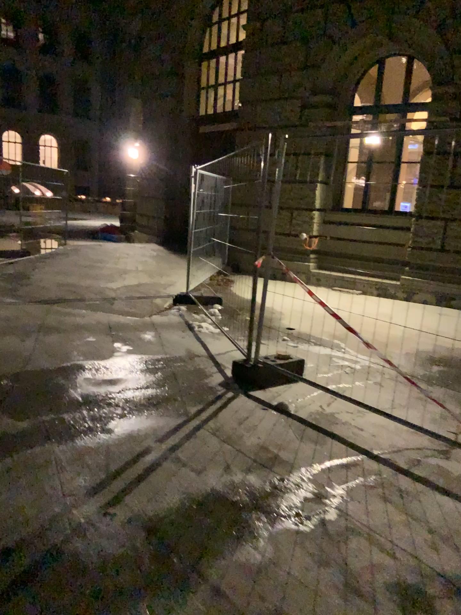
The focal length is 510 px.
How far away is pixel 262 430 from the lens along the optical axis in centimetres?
330

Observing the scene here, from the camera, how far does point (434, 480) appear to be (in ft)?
9.27

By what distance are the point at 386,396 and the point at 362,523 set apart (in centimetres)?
189

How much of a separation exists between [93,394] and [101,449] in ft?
2.81

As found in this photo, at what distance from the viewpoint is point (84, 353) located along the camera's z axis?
453cm

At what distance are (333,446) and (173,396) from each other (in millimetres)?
1230

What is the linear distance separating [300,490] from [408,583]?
2.34 feet

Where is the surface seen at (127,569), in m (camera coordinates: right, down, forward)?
(-0.39, 1.02, 1.95)

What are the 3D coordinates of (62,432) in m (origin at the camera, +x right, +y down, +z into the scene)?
(-0.98, 0.77, 3.00)

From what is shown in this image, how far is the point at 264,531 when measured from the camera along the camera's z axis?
2244 mm

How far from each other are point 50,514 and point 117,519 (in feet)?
0.95

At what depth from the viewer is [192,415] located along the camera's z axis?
3426 millimetres

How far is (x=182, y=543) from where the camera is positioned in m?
2.12

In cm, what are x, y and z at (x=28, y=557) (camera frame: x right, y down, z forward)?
(-77, 98, 195)

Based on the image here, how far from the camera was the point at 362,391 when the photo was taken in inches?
163

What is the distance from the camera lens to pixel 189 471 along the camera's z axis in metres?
2.70

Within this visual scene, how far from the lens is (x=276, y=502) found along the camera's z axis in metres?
2.47
